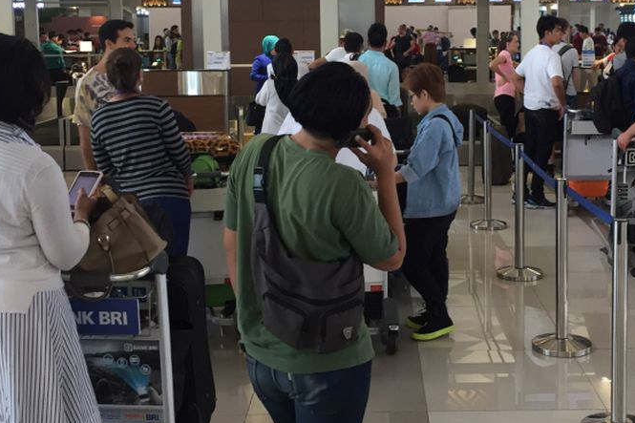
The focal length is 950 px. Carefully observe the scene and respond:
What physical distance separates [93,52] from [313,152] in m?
21.3

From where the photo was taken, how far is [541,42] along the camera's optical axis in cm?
881

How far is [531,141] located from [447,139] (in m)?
4.33

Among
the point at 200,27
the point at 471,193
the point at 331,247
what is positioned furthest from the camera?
the point at 200,27

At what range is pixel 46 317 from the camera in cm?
269

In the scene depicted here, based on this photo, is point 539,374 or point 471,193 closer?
point 539,374

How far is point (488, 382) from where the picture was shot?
15.6 feet

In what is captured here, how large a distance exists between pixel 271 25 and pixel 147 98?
33.2ft

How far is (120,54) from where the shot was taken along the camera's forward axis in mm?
4369

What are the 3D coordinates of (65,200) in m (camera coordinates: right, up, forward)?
(-0.68, 0.03, 2.65)

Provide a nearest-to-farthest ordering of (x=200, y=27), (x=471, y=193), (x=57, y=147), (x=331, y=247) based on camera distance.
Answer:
(x=331, y=247) → (x=471, y=193) → (x=57, y=147) → (x=200, y=27)

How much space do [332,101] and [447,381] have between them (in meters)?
2.71

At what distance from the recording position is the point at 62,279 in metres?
2.95

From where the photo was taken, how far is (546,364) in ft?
16.4

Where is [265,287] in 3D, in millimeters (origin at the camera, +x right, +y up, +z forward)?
(-133, -199, 2523)

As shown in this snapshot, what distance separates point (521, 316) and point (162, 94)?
776cm

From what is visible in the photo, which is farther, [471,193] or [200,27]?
[200,27]

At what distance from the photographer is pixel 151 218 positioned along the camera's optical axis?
11.1 ft

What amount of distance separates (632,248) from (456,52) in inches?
711

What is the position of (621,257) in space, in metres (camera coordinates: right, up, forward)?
(1.26, -0.19, 3.87)

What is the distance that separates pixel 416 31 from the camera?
86.3 feet

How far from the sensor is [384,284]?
17.2 ft

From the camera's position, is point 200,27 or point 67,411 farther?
point 200,27
